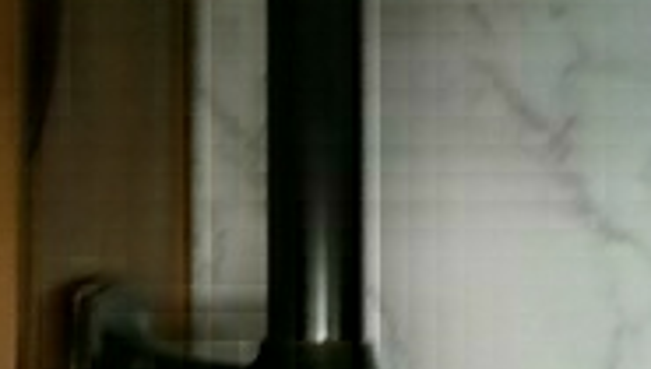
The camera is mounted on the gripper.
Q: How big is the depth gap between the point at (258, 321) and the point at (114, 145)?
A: The gap is 6.2cm.
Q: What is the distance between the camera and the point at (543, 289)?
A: The depth is 30.3cm.
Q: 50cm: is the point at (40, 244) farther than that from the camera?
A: no
